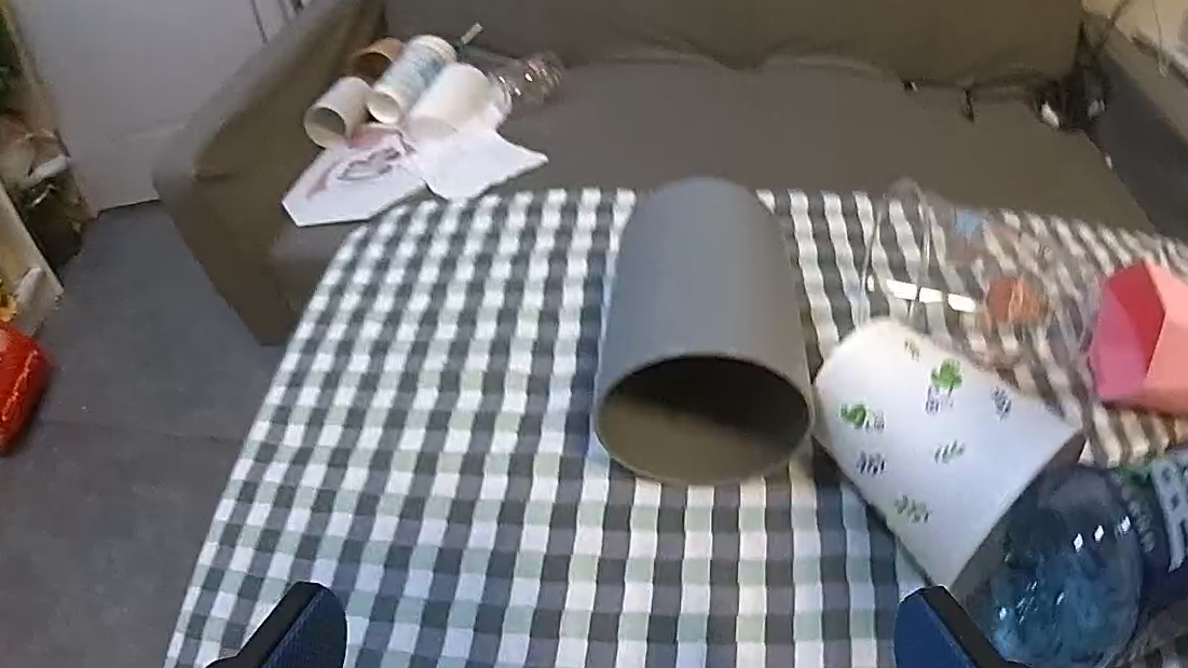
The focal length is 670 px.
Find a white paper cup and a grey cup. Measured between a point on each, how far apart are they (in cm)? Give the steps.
White paper cup: at (929, 434), depth ≈ 18.1 cm
Grey cup: at (726, 331), depth ≈ 19.1 cm
Difference across the image ≈ 6.7 cm
Depth difference = 19.1 - 18.1 = 1.0 cm
Total distance = √(difference across the image² + depth difference²) = √(6.7² + 1.0²) = 6.8 cm
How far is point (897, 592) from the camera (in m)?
0.205
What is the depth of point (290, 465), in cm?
24.9
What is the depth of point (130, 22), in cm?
100.2
